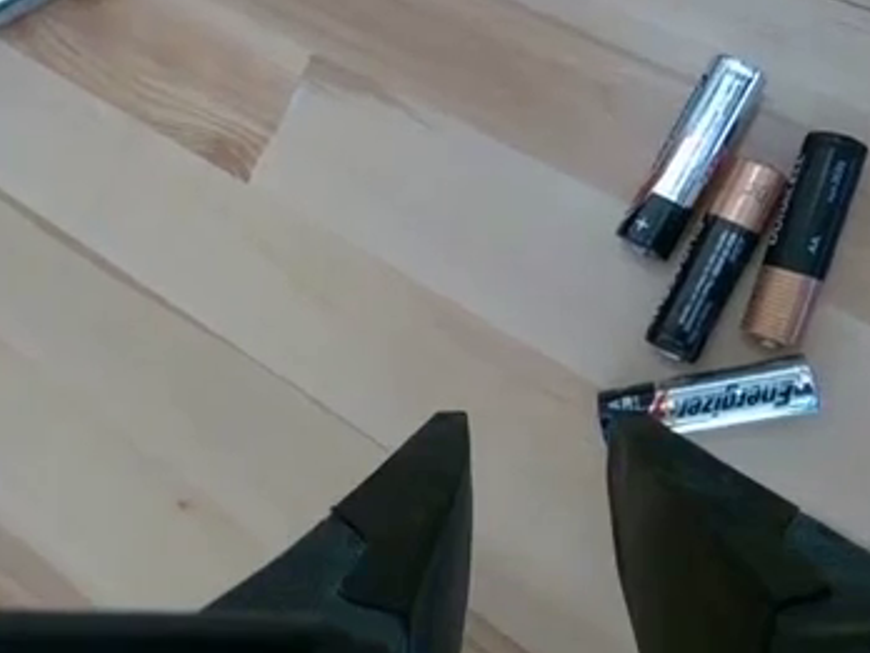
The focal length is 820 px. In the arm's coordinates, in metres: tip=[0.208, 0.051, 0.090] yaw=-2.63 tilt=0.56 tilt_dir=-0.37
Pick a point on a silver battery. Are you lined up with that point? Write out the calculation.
Silver battery: at (711, 399)
Spot straight below the gripper: (649, 415)
Offset right in the image: about 0.016 m
Offset up in the image: about 0.005 m
Image right, in the arm's axes = (cos(yaw), sin(yaw)) = (cos(-2.63), sin(-2.63)) = (-0.872, -0.490)
Image up, in the arm's axes = (-sin(yaw), cos(yaw)) = (0.490, -0.872)
Move = offset right * image right + offset up * image up = 0.016 * (-0.872, -0.490) + 0.005 * (0.490, -0.872) = (-0.012, -0.012) m
New position = tip + move = (0.208, 0.051) + (-0.012, -0.012) = (0.196, 0.039) m
Length of the move = sqrt((-0.012)^2 + (-0.012)^2) = 0.017 m
Lined up (within 0.02 m)? 0.017 < 0.02, so yes
